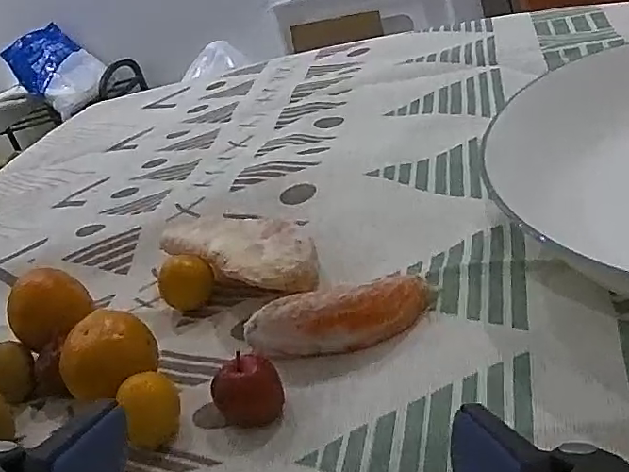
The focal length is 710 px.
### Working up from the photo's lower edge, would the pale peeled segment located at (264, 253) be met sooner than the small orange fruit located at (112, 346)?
no

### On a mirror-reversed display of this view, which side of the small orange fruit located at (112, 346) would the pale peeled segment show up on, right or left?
left

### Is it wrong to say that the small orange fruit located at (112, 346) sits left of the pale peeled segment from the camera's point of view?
no

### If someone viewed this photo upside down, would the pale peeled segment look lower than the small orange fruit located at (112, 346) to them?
yes

